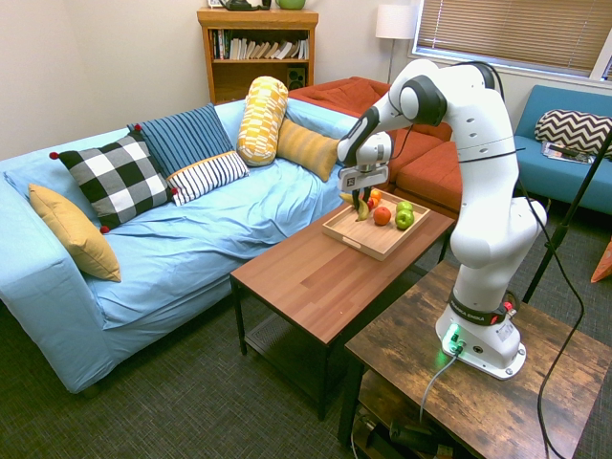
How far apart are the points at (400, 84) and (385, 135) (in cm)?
27.6
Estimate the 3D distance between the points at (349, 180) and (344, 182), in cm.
2.1
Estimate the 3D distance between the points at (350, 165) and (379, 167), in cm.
20.4
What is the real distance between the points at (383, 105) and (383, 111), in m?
0.015
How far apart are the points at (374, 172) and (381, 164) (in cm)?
4.0
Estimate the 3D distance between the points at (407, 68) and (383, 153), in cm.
32.2
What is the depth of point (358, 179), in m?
1.349
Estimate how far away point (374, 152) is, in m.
1.181
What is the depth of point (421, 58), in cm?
89.9
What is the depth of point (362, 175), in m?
1.353
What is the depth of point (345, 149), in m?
1.166
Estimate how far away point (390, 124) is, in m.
1.023
